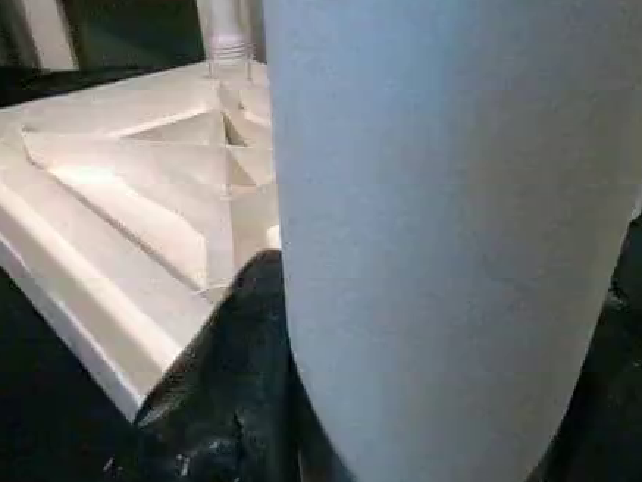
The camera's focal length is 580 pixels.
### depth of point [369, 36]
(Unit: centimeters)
4.8cm.

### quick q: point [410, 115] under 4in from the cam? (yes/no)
Yes.

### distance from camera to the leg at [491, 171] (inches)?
2.0in.

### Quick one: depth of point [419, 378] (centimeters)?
6.3cm.

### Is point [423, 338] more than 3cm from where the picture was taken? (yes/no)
Yes.

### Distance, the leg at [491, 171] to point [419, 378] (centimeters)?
2.5cm.

